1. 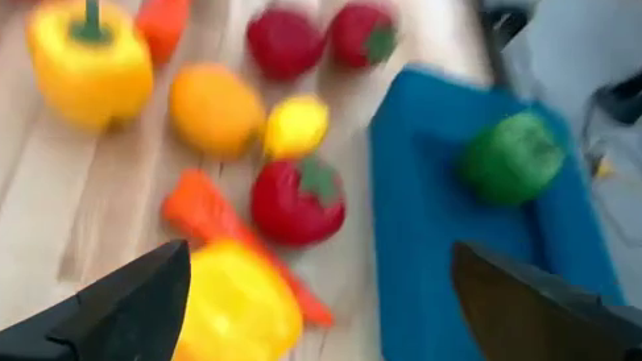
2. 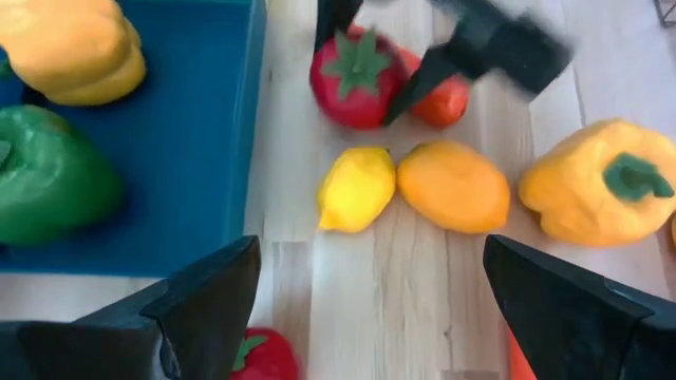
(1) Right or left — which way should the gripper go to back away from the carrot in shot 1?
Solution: right
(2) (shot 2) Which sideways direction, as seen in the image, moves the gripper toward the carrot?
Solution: right
